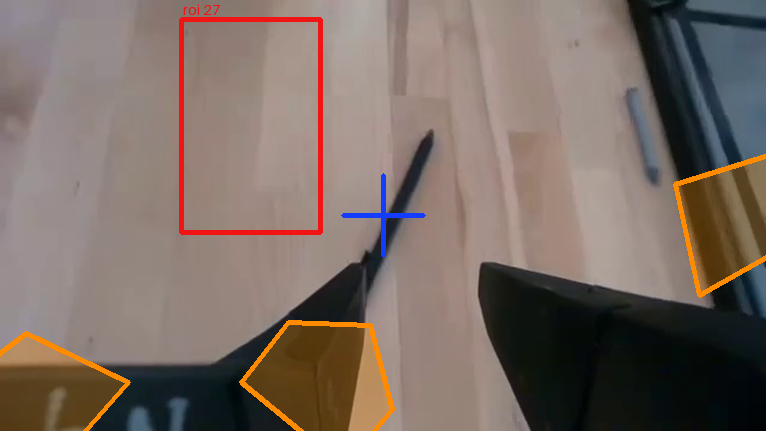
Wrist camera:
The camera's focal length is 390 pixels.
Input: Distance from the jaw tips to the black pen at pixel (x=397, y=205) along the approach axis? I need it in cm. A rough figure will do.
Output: 16 centimeters.
